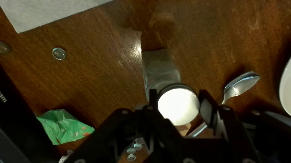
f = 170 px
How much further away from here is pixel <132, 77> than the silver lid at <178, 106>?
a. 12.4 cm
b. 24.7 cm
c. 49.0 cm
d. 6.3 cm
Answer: a. 12.4 cm
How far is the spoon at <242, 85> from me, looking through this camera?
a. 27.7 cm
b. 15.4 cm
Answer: a. 27.7 cm
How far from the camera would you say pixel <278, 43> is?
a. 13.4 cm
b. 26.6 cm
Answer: b. 26.6 cm
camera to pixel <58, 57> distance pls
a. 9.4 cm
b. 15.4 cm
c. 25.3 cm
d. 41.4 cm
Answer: c. 25.3 cm
